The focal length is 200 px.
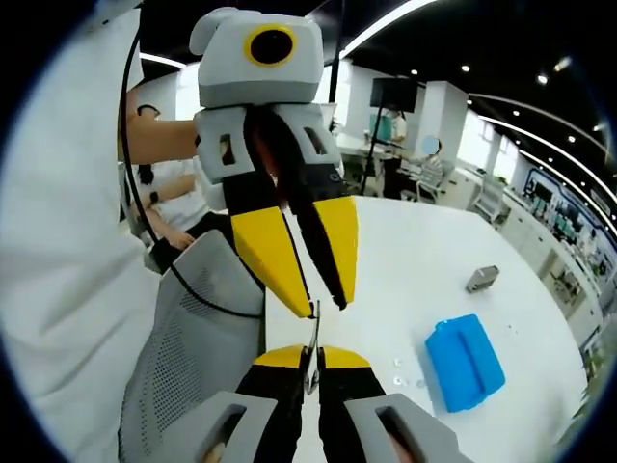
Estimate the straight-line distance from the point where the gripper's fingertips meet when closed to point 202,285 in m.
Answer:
0.194

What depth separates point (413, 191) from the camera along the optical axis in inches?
81.92

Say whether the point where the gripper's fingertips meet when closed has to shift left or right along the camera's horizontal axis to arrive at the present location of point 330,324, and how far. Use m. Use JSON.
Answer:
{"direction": "right", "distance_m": 0.029}

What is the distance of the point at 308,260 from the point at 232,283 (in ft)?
0.628

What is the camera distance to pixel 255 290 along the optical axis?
35.1 cm

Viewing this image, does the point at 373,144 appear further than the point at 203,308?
Yes

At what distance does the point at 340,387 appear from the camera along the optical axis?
0.206 ft

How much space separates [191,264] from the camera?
0.233 m

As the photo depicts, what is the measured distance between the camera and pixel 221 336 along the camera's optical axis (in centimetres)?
25.2

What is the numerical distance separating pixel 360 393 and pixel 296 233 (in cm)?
48.5

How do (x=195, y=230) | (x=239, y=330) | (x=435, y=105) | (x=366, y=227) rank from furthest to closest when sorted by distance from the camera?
1. (x=435, y=105)
2. (x=195, y=230)
3. (x=366, y=227)
4. (x=239, y=330)

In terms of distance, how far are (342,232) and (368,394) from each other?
0.219ft

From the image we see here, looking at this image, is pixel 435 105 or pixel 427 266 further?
pixel 435 105

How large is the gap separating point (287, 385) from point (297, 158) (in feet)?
0.334

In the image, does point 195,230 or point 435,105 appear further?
point 435,105

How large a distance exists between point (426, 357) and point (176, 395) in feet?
1.221

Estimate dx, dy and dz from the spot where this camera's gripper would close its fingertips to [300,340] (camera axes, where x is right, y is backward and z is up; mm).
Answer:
(-21, -173, -85)

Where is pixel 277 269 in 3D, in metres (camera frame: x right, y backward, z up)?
(-0.013, -0.077, -0.008)

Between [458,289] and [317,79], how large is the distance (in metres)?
0.531

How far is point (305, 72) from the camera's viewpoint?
89 millimetres

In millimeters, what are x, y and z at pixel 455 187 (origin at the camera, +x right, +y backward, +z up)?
(2401, -2665, 1001)

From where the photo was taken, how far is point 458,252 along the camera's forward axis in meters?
0.547

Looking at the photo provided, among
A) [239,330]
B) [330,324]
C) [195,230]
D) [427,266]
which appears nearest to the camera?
[239,330]

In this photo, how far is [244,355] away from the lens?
27.0 centimetres

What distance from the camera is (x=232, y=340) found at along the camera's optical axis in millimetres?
268

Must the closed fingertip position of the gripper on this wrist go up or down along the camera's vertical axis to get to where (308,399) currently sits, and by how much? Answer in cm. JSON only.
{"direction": "down", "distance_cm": 14.6}

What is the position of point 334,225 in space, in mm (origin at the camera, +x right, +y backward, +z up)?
(10, -90, 10)
